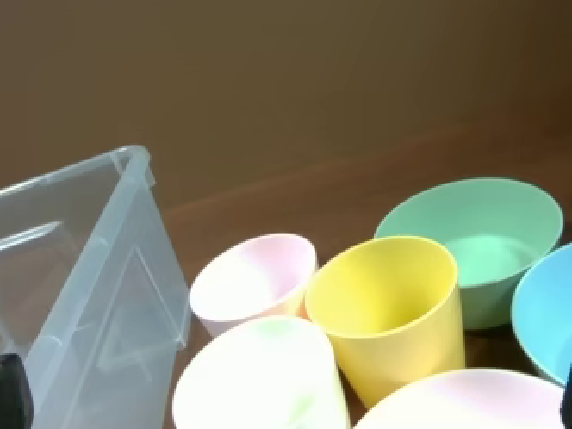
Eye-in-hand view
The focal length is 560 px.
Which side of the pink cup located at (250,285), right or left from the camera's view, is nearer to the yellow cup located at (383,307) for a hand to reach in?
right
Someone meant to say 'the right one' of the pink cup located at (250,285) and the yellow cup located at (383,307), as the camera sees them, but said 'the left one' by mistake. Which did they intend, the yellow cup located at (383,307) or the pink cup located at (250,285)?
the yellow cup
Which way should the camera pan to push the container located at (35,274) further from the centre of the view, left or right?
right
